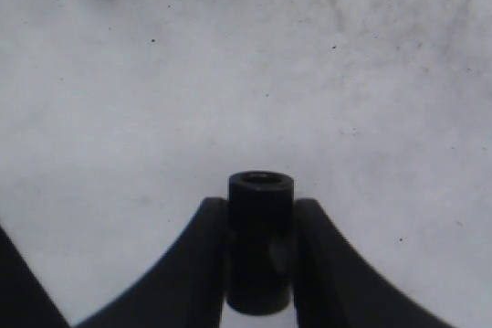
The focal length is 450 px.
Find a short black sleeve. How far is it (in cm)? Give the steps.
Pixel: (260, 247)
Endpoints: (260, 315), (261, 171)
Apparent span = √((261 - 260)² + (315 - 171)²) = 144 px
Real span ≈ 3.5 cm
Depth = focal length · real span / apparent span = 450 · 3.5 / 144 = 10.9 cm
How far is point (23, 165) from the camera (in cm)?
24.8
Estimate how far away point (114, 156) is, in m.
0.256
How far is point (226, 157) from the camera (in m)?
0.266
